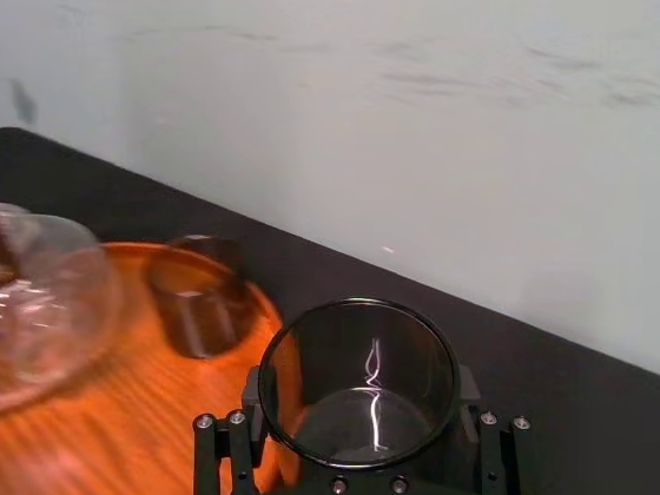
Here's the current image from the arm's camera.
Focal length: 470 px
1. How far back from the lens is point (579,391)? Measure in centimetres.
It's 29.1 centimetres away.
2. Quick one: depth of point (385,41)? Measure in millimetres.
Somewhere near 320 millimetres.
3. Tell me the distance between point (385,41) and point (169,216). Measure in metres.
roughly 0.305 metres
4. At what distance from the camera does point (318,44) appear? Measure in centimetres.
That's 35.3 centimetres.
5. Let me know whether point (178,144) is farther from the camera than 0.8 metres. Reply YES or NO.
NO
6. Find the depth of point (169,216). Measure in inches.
Depth: 20.0 inches.
